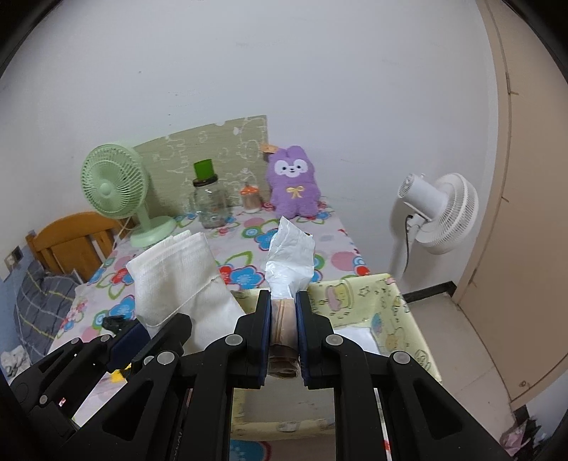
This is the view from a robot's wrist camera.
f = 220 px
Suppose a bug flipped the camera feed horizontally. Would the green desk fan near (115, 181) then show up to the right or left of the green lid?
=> right
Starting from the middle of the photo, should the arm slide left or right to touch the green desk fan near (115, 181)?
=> left
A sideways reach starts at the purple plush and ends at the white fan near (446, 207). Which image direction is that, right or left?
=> right
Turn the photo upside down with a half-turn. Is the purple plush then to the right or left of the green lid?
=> left
